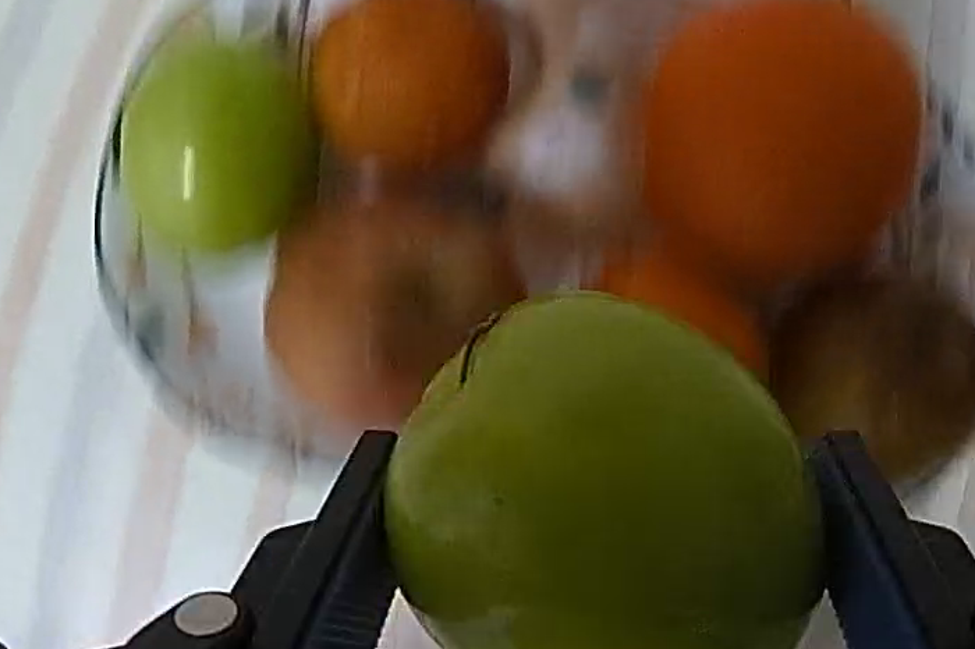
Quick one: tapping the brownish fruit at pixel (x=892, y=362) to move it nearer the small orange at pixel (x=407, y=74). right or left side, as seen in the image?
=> Right.
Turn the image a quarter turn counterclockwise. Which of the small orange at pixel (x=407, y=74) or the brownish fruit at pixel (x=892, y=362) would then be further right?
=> The brownish fruit.
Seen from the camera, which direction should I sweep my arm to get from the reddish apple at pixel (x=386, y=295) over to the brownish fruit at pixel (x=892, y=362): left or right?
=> Right.
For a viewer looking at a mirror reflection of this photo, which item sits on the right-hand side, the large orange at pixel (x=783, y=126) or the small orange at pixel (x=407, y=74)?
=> The small orange.
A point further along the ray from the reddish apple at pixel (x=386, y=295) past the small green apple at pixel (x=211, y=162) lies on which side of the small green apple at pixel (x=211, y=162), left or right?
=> Left.
